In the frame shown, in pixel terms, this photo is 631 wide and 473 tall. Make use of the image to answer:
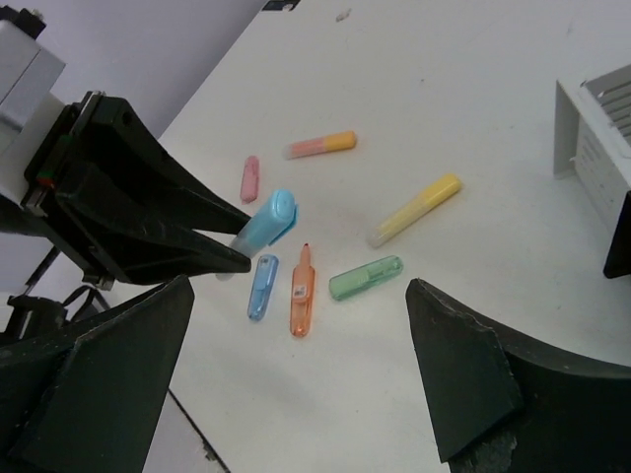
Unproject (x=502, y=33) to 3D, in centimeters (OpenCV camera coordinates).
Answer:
(24.5, -27.5, 50.2)

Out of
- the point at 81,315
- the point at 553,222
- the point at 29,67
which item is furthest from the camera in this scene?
the point at 81,315

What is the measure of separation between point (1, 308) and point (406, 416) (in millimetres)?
492

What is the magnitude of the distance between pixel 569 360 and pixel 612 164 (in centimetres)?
23.3

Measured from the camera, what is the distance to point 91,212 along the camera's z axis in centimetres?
18.4

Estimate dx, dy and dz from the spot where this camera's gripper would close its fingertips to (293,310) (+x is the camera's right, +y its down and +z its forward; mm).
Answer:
(-20, 63, 299)

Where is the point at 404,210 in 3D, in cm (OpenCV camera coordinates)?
(10.0, -3.6, 43.5)

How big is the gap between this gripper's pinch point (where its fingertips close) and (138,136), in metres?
0.14

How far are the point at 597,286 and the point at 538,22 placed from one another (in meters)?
0.35

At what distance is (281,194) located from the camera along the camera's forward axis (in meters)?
0.22

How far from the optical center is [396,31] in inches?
23.79

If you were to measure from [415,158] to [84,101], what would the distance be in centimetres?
36.7

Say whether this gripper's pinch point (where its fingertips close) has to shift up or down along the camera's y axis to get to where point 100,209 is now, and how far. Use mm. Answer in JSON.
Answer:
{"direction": "up", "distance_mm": 33}

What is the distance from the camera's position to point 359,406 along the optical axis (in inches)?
14.79

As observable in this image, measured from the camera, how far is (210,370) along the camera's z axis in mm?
479

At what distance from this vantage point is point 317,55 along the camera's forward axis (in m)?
0.68

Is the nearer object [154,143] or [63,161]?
[63,161]

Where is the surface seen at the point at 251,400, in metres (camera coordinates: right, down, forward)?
(-0.072, 0.178, 0.433)

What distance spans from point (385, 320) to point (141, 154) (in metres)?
0.28

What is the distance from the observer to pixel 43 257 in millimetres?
792

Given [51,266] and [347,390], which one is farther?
[51,266]

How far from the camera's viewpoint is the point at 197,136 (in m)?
0.74

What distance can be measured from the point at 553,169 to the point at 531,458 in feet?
1.26

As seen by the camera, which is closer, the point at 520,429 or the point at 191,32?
the point at 520,429

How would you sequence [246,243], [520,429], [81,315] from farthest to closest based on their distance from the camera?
1. [81,315]
2. [246,243]
3. [520,429]

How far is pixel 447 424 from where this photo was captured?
0.348 feet

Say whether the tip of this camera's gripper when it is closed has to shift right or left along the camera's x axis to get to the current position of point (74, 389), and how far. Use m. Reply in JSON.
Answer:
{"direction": "left", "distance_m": 0.042}
